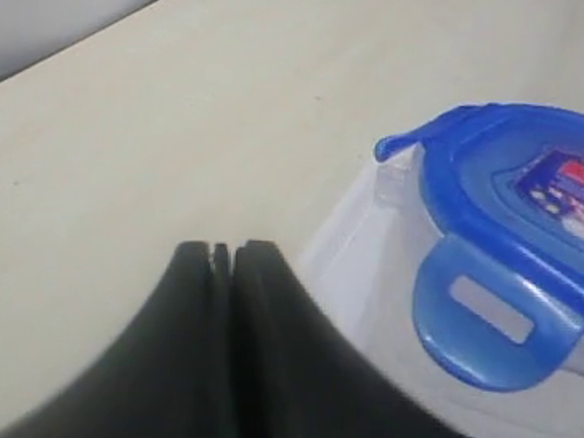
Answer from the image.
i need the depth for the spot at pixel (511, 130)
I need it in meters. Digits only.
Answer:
0.225
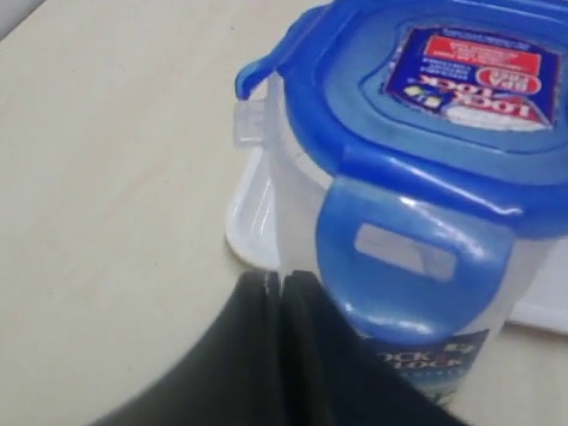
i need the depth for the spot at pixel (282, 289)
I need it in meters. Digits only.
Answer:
0.106
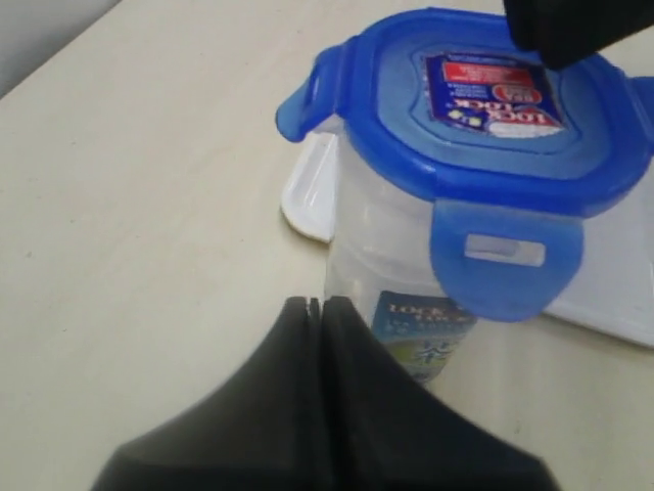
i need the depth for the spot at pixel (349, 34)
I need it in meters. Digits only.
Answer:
0.471
